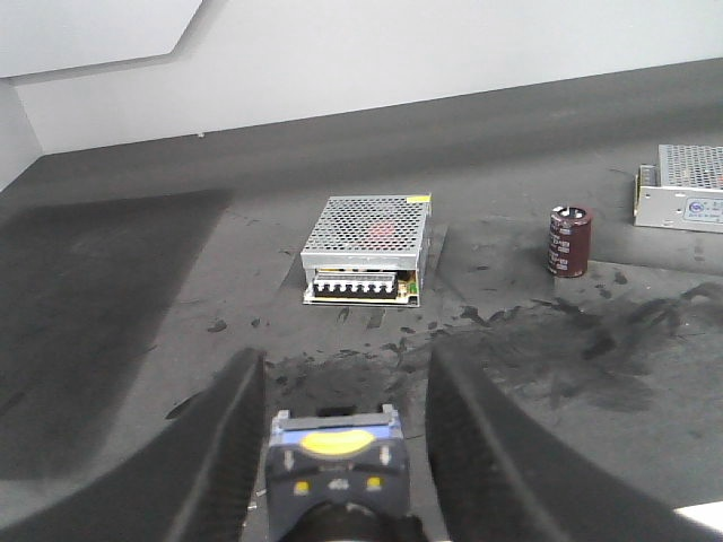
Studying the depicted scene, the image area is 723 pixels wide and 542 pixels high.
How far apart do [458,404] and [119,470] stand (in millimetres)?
53

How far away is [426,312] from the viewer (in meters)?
0.434

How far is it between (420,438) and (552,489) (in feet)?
0.906

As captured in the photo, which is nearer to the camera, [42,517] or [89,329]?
[42,517]

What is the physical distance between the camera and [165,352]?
433 mm

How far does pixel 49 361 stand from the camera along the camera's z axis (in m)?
0.443

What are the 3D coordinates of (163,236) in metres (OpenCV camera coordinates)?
(-0.201, -0.010, 0.609)

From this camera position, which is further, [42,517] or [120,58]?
[120,58]

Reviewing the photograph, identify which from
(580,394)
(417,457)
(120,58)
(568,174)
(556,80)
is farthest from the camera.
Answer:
(556,80)

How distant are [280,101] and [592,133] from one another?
0.466 meters

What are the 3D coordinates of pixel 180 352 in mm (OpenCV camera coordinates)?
(-129, 82, 431)

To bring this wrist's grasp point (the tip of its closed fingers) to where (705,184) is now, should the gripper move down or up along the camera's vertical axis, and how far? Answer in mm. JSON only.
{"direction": "up", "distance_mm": 81}

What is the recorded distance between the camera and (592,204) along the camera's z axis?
21.51 inches

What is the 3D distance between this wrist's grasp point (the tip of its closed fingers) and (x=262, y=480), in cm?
22.8

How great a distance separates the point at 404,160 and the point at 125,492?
0.660 meters

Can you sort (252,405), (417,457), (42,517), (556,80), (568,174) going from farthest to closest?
(556,80) > (568,174) > (417,457) > (252,405) > (42,517)

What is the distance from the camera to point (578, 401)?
34.2cm

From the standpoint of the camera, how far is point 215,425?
85mm

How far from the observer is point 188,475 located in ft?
0.236

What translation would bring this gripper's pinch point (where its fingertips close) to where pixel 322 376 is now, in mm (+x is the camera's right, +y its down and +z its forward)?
(-18, 61, 267)

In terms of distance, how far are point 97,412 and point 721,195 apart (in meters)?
0.507

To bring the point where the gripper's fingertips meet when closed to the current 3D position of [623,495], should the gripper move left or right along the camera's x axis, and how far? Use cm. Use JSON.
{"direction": "right", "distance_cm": 3.3}

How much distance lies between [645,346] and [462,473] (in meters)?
0.334

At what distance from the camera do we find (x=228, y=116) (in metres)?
0.905

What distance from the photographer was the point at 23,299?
530 mm

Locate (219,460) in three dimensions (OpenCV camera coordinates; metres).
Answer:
(-0.018, 0.030, 0.077)

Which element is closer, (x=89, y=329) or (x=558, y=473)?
(x=558, y=473)
